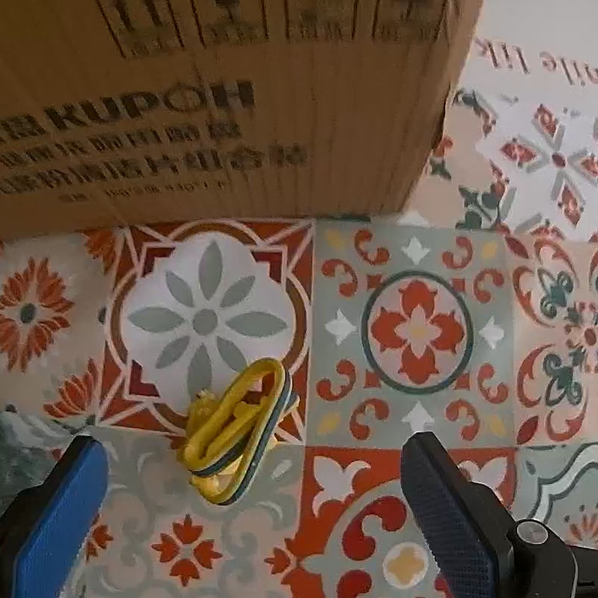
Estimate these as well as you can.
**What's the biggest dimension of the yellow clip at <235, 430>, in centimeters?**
It measures roughly 5.8cm.

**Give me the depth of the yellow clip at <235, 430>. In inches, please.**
Close to 6.5in.

